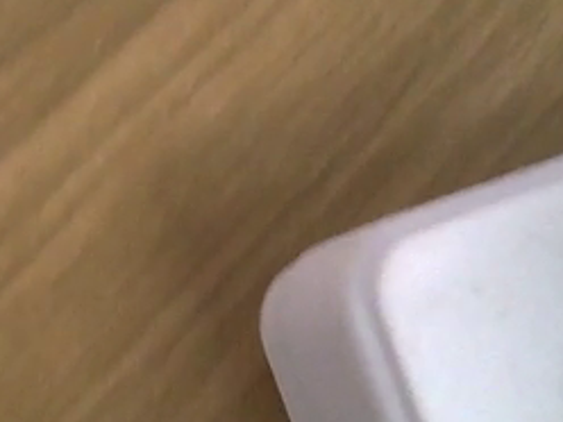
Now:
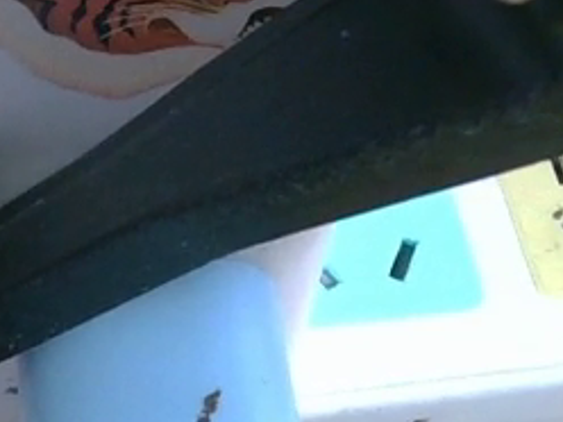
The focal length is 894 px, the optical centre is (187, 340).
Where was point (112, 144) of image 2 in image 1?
moved
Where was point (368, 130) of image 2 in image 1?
moved
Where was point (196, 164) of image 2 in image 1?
moved
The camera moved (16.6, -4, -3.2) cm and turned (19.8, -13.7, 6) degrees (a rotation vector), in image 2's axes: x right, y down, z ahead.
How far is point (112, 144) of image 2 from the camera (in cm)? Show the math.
In image 1: it moved, so can't triangulate
Depth by eye ≈ 6.9 cm
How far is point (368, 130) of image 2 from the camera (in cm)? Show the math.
In image 1: it moved, so can't triangulate
Depth by eye ≈ 5.7 cm
